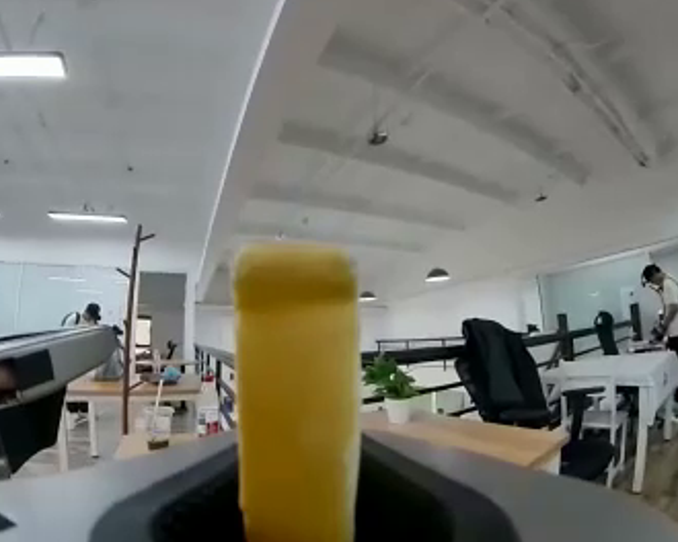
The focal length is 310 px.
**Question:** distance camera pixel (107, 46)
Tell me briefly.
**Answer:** Approximately 1.99 m.

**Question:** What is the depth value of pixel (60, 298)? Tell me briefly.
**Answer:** Estimated at 3.95 m.

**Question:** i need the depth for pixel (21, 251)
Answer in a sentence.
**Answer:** It's roughly 3.67 m from the lens.

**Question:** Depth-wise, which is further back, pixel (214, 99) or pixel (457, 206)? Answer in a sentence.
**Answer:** That would be pixel (457, 206).

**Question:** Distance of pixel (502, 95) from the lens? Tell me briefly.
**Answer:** Around 3.03 m.

